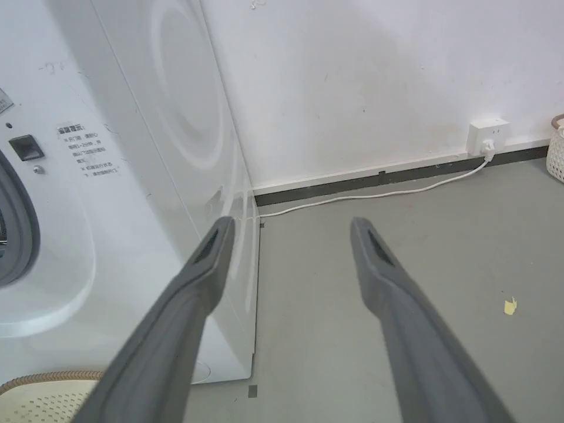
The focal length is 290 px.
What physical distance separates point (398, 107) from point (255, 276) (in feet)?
1.881

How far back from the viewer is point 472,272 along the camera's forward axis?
0.607 m

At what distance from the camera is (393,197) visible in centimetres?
84.8

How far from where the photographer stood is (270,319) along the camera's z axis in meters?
0.618

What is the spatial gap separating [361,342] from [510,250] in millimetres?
409

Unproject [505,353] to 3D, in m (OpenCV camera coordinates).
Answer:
(0.382, 0.244, 0.475)

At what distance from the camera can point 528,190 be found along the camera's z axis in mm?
761

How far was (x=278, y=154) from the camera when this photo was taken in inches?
32.47

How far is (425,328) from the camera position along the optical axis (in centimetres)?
6.7

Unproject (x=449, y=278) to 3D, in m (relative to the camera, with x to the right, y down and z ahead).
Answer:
(0.359, 0.144, 0.609)

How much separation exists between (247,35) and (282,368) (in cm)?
71.2

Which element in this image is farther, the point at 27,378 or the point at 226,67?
the point at 226,67

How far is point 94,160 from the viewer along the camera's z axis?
0.791 feet

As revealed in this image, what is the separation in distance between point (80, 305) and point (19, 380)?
0.222 metres

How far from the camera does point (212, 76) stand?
57.7cm

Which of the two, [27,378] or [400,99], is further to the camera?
[400,99]

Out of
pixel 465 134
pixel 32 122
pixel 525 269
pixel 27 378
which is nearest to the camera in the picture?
pixel 32 122
